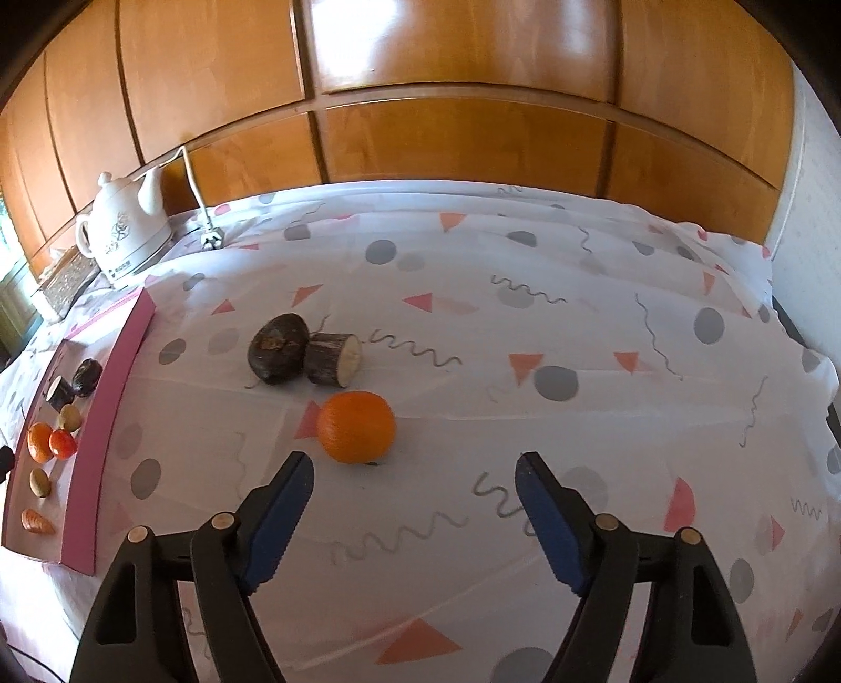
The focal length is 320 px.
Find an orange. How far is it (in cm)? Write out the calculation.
Position in the image: (355, 425)
Edge pixels: (316, 427), (395, 427)
Span in pixels = 395 − 316 = 79 px
Actual span ≈ 3.8 cm
Depth = focal length × actual span ÷ span in pixels = 320 × 3.8 ÷ 79 = 15.4 cm
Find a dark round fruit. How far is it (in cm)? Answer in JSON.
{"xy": [278, 347], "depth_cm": 19.2}
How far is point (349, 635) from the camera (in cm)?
10.3
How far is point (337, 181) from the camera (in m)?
0.40
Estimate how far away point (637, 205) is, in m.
0.34
